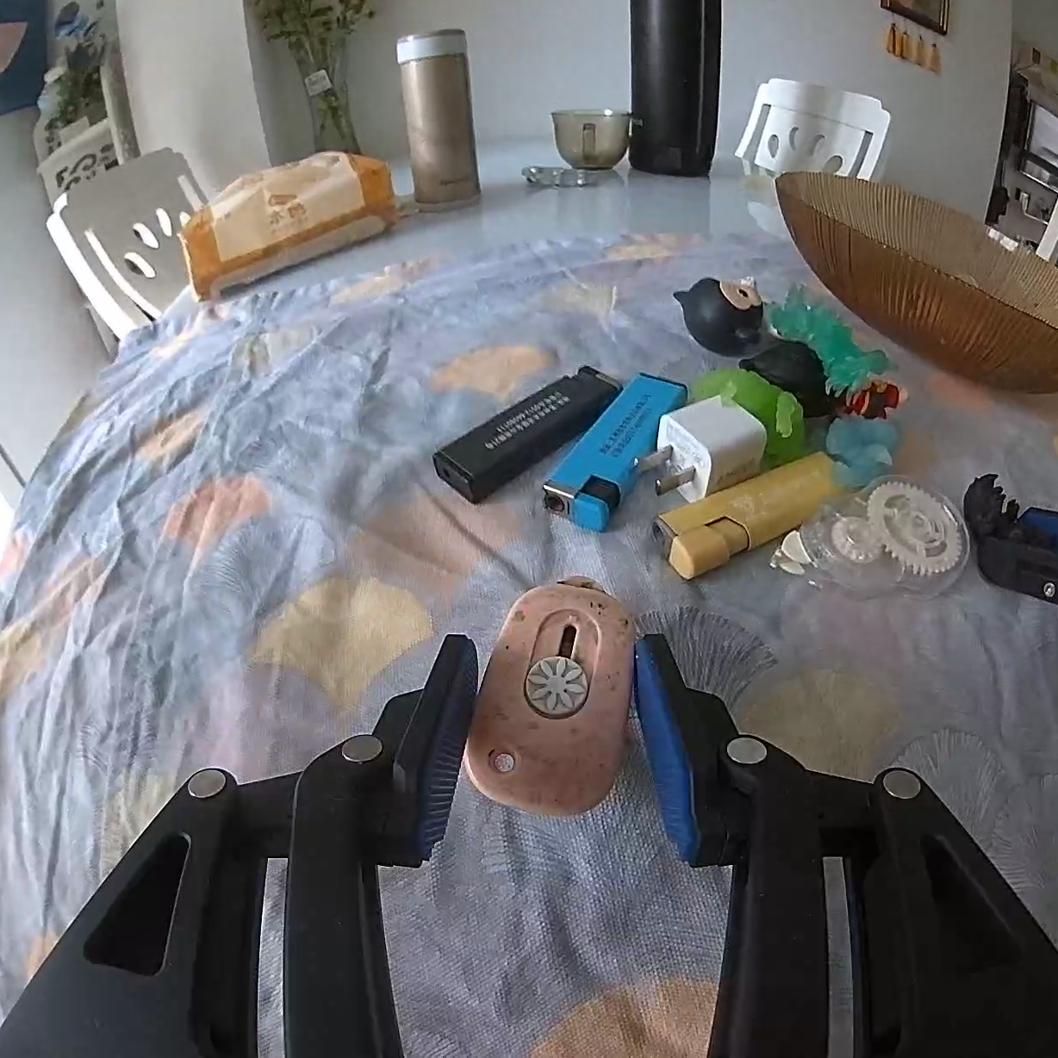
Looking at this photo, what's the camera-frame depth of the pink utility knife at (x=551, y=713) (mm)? 107 mm
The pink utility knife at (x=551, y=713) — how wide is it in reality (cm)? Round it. 3 cm
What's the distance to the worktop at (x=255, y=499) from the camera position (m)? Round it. 0.19 m
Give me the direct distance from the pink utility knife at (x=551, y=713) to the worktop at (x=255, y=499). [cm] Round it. 15 cm
